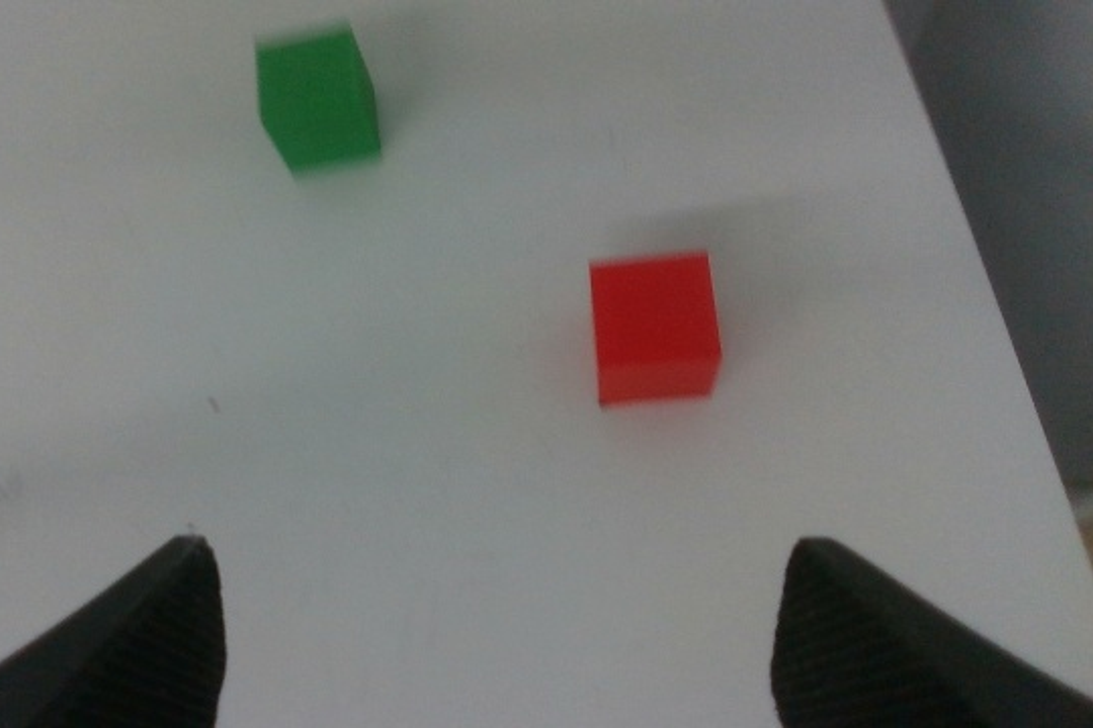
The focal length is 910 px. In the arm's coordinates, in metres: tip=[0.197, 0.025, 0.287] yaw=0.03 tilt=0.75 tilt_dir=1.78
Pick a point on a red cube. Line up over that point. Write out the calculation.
Red cube: pixel (652, 292)
Spot straight below the gripper: (577, 694)
Gap right in the picture ~ 0.039 m
Gap up in the picture ~ 0.152 m
Picture right, in the arm's axes = (cos(yaw), sin(yaw)) = (cos(0.03), sin(0.03)) = (1.000, 0.030)
Picture up, in the arm's axes = (-sin(yaw), cos(yaw)) = (-0.030, 1.000)
Move = gap right * picture right + gap up * picture up = 0.039 * (1.000, 0.030) + 0.152 * (-0.030, 1.000) = (0.034, 0.153) m
Goal = tip + move = (0.197, 0.025) + (0.034, 0.153) = (0.231, 0.178) m
Length of the move = sqrt(0.034**2 + 0.153**2) = 0.157 m
Lined up already (within 0.02 m)? 0.157 >= 0.02, so no
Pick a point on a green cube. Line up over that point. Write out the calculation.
Green cube: pixel (314, 79)
Spot straight below the gripper: (577, 694)
Gap right in the picture ~ -0.114 m
Gap up in the picture ~ 0.279 m
Picture right, in the arm's axes = (cos(yaw), sin(yaw)) = (cos(0.03), sin(0.03)) = (1.000, 0.030)
Picture up, in the arm's axes = (-sin(yaw), cos(yaw)) = (-0.030, 1.000)
Move = gap right * picture right + gap up * picture up = -0.114 * (1.000, 0.030) + 0.279 * (-0.030, 1.000) = (-0.122, 0.276) m
Goal = tip + move = (0.197, 0.025) + (-0.122, 0.276) = (0.075, 0.301) m
Length of the move = sqrt((-0.122)**2 + 0.276**2) = 0.302 m
Lined up already (within 0.02 m)? 0.302 >= 0.02, so no
